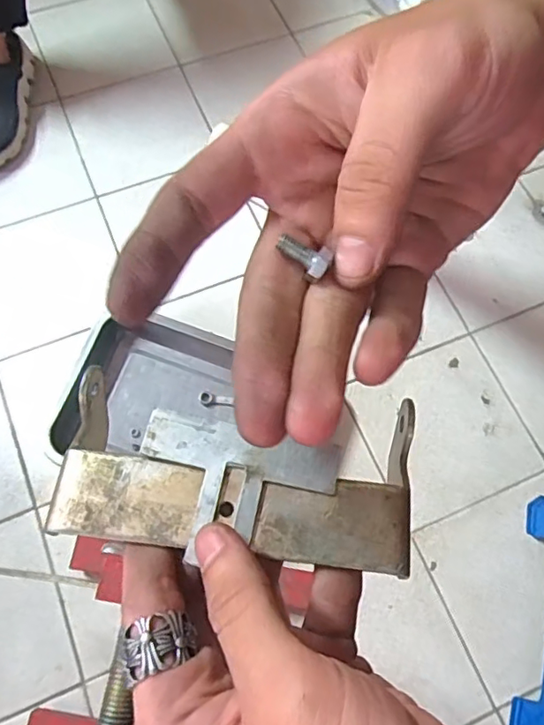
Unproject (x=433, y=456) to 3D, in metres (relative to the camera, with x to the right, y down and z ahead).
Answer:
(0.206, 0.120, 0.716)

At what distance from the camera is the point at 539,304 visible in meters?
0.804

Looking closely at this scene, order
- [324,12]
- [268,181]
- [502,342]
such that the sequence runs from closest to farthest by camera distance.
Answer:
1. [268,181]
2. [502,342]
3. [324,12]

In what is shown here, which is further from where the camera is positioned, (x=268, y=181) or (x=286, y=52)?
(x=286, y=52)

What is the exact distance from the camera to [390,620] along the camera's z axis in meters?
0.645

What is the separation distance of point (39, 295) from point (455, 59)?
746mm

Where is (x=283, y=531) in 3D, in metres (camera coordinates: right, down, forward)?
(0.004, 0.057, 0.190)

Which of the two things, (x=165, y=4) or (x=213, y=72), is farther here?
(x=165, y=4)

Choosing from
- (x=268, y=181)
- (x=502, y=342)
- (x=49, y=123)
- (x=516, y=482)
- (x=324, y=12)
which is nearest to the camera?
(x=268, y=181)

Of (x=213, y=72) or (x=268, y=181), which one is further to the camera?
(x=213, y=72)

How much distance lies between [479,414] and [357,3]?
79.8 centimetres

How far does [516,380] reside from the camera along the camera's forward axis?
0.761m

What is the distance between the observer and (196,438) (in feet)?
0.660

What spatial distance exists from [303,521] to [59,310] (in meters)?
0.667

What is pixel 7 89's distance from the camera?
875 mm

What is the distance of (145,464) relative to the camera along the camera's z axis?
0.201 m

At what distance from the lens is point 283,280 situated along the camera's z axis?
15.9 cm

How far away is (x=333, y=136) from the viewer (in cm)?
16.1

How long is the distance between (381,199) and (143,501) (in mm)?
126

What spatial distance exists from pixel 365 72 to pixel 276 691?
0.537 feet

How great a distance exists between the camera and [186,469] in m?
0.199

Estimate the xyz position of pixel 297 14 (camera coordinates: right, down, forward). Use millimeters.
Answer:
(46, -630, 1014)

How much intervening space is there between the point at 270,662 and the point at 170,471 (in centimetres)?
7.8
